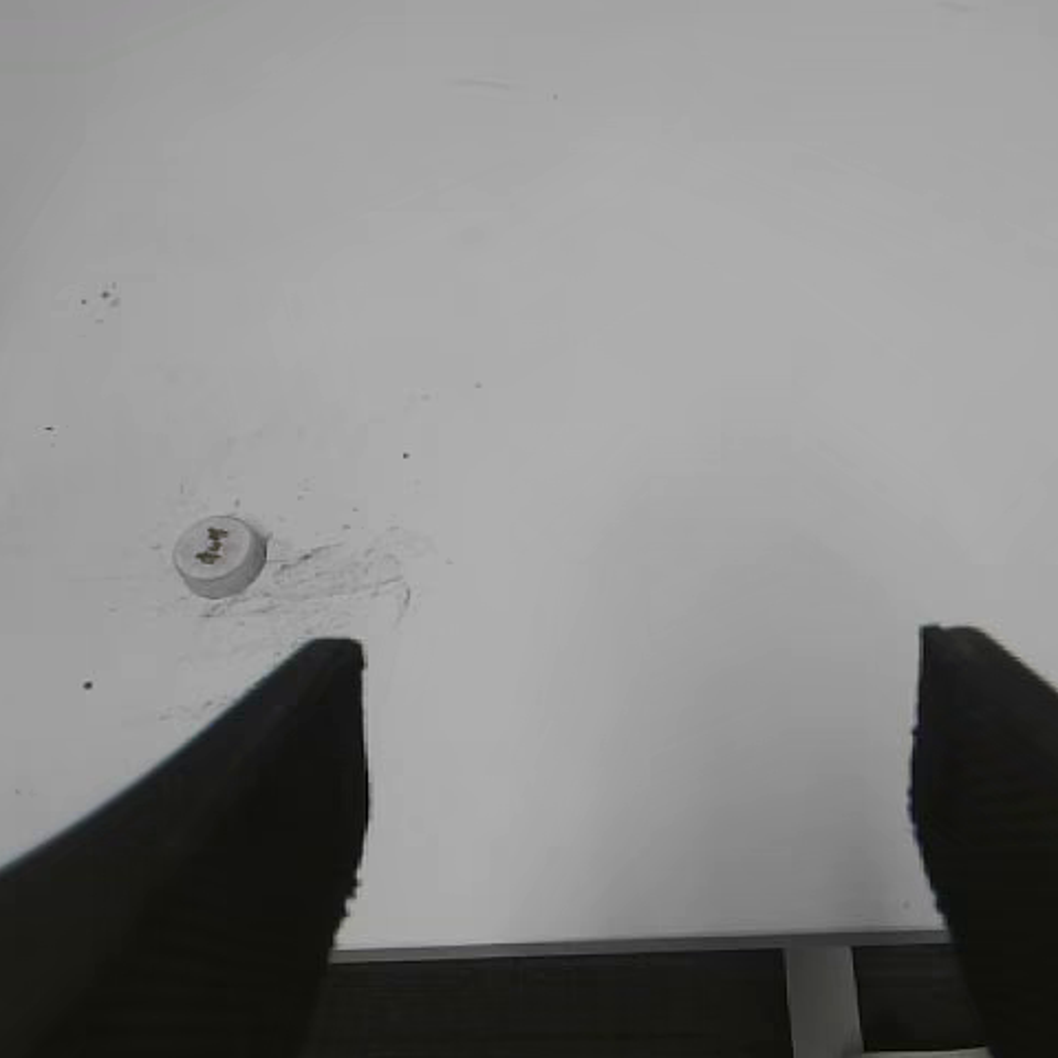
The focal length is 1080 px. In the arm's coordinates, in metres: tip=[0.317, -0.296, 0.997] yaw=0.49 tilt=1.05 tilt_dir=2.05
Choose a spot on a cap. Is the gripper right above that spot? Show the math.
Cap: at (221, 554)
Going straight down, the gripper lands at: (617, 1050)
Offset right in the picture ≈ -0.145 m
Offset up in the picture ≈ 0.162 m
Picture right, in the arm's axes = (cos(yaw), sin(yaw)) = (cos(0.49), sin(0.49)) = (0.882, 0.471)
Picture up, in the arm's axes = (-sin(yaw), cos(yaw)) = (-0.471, 0.882)
Move = offset right × picture right + offset up × picture up = -0.145 × (0.882, 0.471) + 0.162 × (-0.471, 0.882) = (-0.204, 0.075) m
New position = tip + move = (0.317, -0.296) + (-0.204, 0.075) = (0.113, -0.221) m
Distance to move = √((-0.204)² + 0.075²) = 0.217 m
Lined up (within 0.02 m)? 0.217 ≥ 0.02, so no
